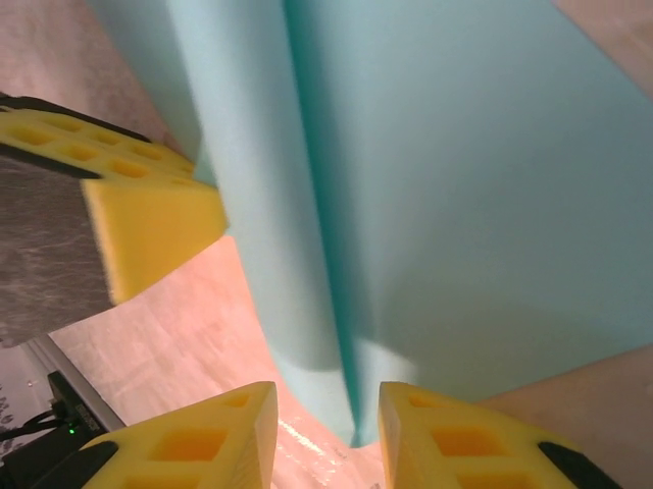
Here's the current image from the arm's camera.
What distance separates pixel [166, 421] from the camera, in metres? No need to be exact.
0.07 metres
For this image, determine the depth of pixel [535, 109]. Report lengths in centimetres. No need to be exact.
6 centimetres
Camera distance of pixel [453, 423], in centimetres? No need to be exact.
7 centimetres
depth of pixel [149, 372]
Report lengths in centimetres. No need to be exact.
22 centimetres
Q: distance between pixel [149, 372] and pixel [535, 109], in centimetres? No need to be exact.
23 centimetres
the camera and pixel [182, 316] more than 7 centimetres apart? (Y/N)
Y
